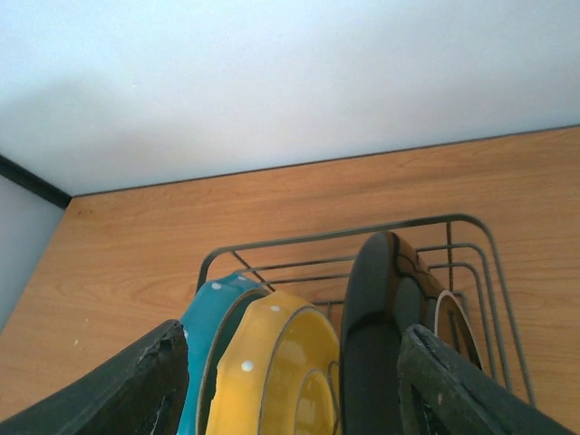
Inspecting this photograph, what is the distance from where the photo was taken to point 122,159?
0.620m

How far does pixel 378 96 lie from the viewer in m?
0.397

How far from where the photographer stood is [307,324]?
10.54 inches

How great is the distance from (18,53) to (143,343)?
1.740 feet

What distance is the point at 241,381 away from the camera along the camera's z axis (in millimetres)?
197

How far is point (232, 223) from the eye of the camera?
52.5cm

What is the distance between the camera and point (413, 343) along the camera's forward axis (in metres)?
0.085

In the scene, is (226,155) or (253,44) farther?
(226,155)

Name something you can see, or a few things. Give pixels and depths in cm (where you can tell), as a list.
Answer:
- orange plate (272, 362): 21.3 cm
- teal plate (213, 313): 24.5 cm
- dark striped plate (381, 326)

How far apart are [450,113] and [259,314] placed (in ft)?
1.035

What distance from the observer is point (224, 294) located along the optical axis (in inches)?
10.31

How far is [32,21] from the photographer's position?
395 millimetres

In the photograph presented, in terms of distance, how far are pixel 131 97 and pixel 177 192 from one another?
0.189 m

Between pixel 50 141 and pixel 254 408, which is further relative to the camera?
pixel 50 141

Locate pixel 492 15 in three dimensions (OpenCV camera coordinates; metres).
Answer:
(0.173, -0.171, 0.299)

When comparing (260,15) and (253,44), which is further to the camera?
(253,44)

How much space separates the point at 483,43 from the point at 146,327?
0.524 meters

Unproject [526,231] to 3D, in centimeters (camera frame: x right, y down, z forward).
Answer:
(23.3, 1.5, 34.5)
